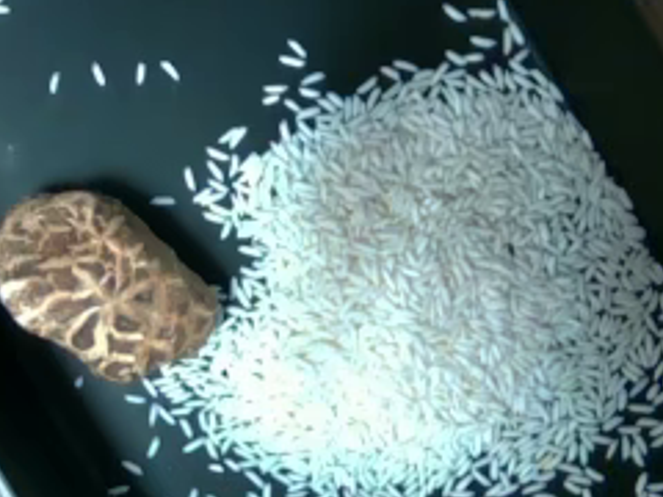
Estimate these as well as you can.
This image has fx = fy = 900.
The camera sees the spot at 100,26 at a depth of 24.6 centimetres.
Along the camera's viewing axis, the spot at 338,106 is 25.5 centimetres out.
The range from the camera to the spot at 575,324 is 26.7 centimetres.
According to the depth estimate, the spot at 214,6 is 25.0 centimetres from the camera.
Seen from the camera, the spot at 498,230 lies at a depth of 26.2 centimetres.
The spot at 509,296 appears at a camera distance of 26.4 centimetres.
